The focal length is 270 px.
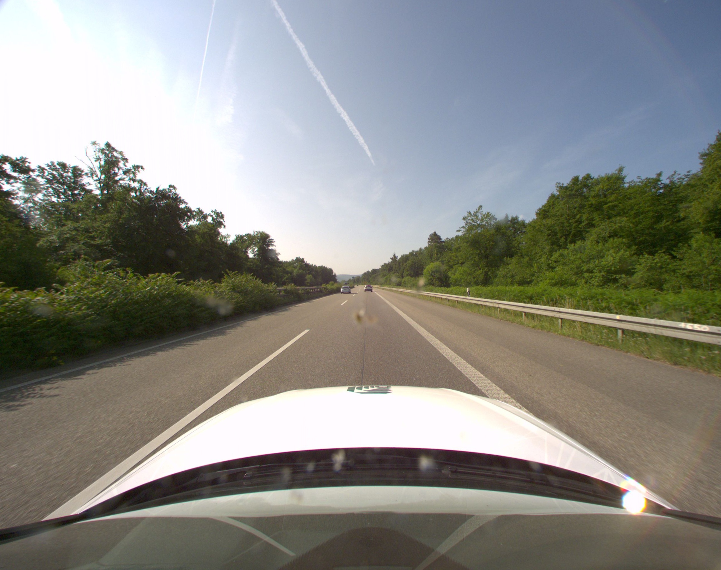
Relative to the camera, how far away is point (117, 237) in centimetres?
3834

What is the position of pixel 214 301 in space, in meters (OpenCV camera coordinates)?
(-6.56, 0.76, 11.73)

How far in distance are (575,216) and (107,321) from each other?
151ft

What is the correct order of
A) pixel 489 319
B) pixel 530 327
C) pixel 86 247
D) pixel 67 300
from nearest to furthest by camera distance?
1. pixel 67 300
2. pixel 530 327
3. pixel 489 319
4. pixel 86 247

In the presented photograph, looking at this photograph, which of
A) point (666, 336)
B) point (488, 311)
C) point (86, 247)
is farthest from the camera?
point (86, 247)

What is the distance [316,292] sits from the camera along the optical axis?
39222 mm

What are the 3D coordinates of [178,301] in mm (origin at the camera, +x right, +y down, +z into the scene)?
(-6265, 604, 9043)

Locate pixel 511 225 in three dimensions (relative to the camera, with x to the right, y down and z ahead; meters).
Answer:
(41.53, -16.29, 76.94)

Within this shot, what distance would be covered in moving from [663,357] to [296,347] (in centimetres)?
762

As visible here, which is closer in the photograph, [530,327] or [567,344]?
[567,344]

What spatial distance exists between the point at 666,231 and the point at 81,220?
3131 inches

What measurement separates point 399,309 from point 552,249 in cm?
2985

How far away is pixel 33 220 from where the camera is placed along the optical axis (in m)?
56.1

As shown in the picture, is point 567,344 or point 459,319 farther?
point 459,319

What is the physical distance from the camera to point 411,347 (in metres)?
6.60

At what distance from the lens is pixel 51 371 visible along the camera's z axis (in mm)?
5160

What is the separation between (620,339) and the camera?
20.7 ft

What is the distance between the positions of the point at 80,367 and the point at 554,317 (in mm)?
12461

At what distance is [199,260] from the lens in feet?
177

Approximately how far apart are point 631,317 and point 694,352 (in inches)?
52.6

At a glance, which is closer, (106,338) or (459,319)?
(106,338)

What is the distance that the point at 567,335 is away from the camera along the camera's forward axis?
7713 millimetres

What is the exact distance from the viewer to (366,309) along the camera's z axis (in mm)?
16877
